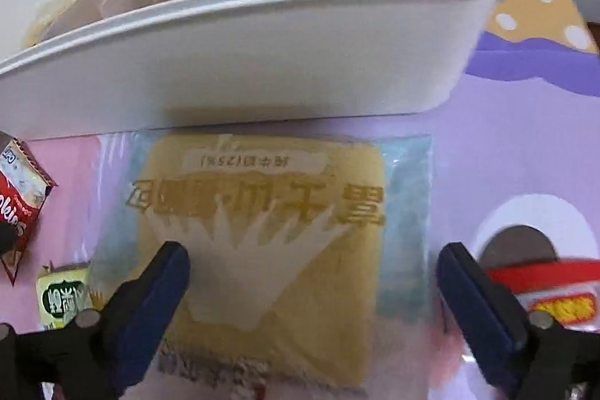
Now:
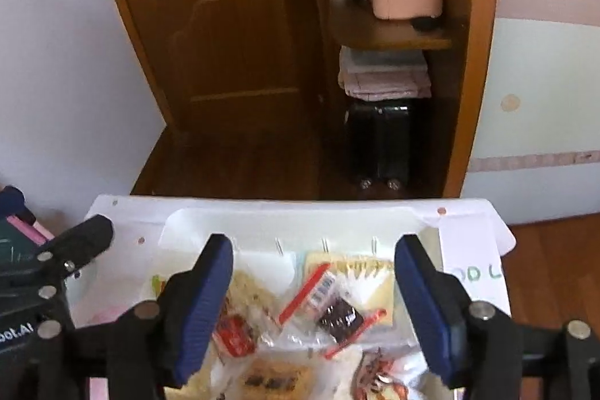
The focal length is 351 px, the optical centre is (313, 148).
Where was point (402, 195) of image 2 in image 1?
out of view
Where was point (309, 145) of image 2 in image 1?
out of view
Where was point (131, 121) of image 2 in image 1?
out of view
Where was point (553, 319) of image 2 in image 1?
hidden
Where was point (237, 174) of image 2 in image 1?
out of view
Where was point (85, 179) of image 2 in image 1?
hidden
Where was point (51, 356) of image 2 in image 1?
on the gripper
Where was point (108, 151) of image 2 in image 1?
out of view
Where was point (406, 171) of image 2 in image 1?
out of view
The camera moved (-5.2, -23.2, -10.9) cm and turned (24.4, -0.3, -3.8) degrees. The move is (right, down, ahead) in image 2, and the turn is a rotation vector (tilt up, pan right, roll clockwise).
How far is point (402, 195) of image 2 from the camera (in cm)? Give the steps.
Same point in image 1: out of view, so can't triangulate
Depth by eye ≈ 128.9 cm
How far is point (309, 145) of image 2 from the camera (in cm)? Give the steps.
Same point in image 1: out of view, so can't triangulate
Depth by eye ≈ 156.2 cm
